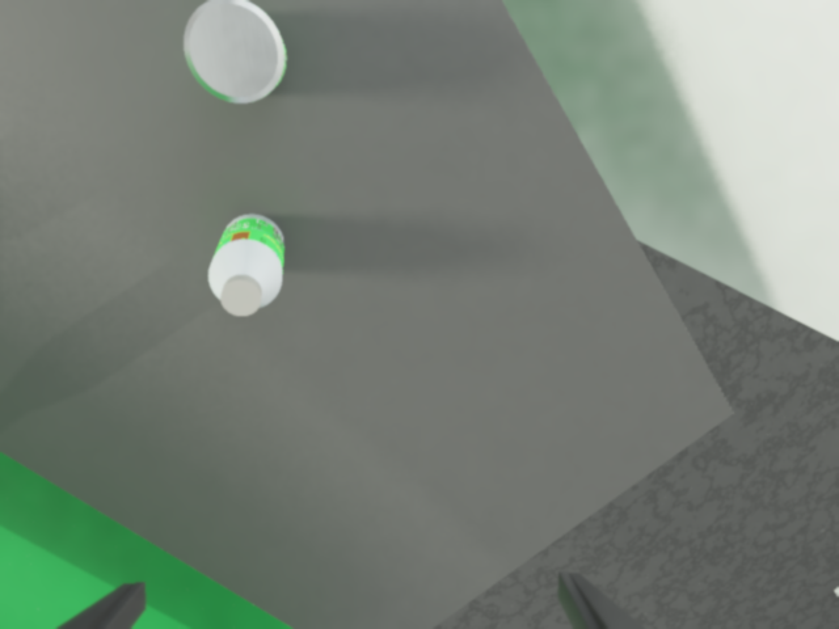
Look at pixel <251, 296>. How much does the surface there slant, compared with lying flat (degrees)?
about 0 deg

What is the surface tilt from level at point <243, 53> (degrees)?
about 0 deg

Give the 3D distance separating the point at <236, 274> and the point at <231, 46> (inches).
about 6.4 inches

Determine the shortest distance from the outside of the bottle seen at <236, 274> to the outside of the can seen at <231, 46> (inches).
about 4.3 inches

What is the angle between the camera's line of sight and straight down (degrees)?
about 27 deg

